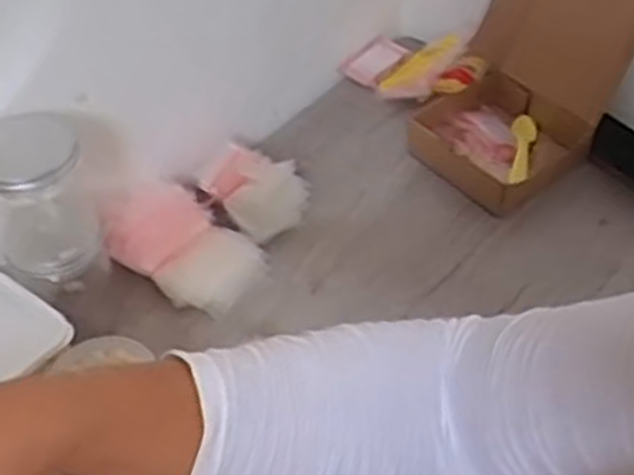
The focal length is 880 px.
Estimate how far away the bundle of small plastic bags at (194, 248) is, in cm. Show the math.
Endpoints: (113, 198), (244, 294)
True size ≈ 17.4 cm
Size in the image = √((244 − 113)² + (294 − 198)²) = 162 px
Distance from the camera = focal length × true size ÷ size in the image = 880 × 17.4 ÷ 162 = 94.5 cm
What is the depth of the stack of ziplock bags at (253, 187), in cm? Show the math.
Endpoints: (223, 150), (296, 225)
True size ≈ 11.8 cm
Size in the image = √((296 − 223)² + (225 − 150)²) = 105 px
Distance from the camera = focal length × true size ÷ size in the image = 880 × 11.8 ÷ 105 = 98.9 cm
